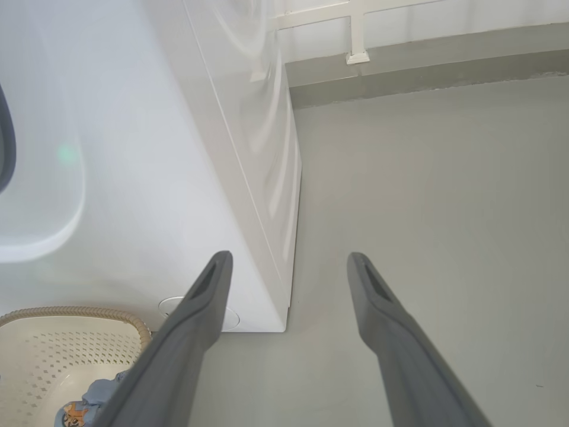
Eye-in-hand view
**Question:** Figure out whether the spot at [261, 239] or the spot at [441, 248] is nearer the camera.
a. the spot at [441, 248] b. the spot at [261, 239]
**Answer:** b

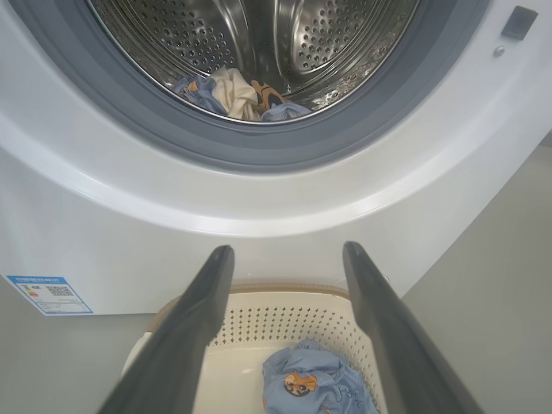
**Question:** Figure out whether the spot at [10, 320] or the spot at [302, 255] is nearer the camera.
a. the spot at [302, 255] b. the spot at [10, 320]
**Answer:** a

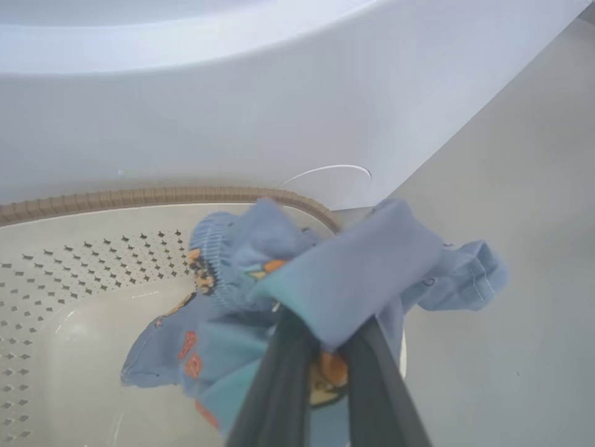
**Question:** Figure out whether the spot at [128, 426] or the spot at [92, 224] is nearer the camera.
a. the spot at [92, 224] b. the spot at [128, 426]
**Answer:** a

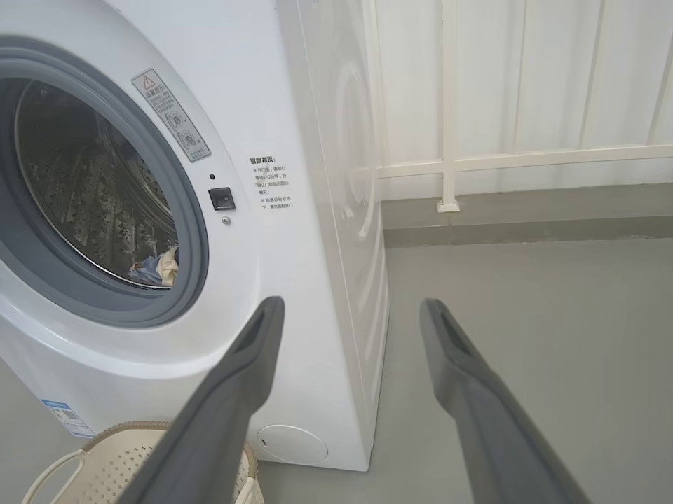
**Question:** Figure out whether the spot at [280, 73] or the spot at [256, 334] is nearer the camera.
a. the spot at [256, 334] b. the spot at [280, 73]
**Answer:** a

